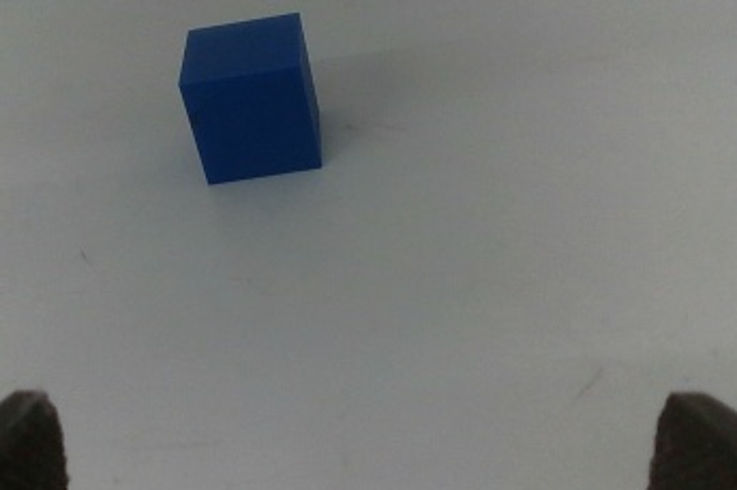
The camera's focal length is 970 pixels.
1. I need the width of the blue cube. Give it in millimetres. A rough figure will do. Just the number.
53
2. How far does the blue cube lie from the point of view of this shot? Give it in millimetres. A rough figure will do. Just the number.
398
